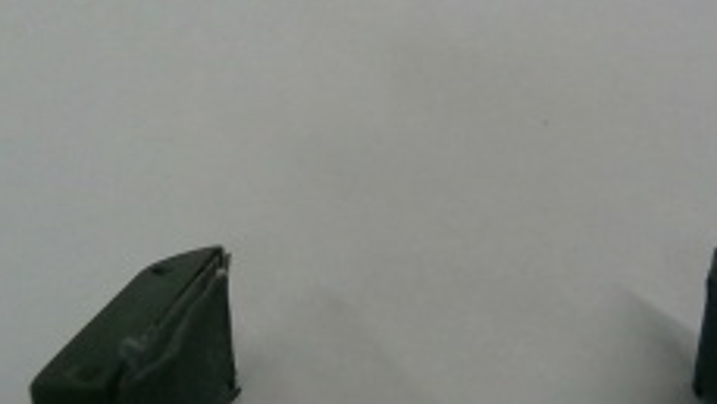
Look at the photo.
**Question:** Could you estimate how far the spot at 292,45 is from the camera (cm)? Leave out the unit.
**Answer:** 15

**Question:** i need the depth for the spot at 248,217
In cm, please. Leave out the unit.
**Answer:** 12

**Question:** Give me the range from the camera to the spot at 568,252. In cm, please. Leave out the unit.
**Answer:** 11

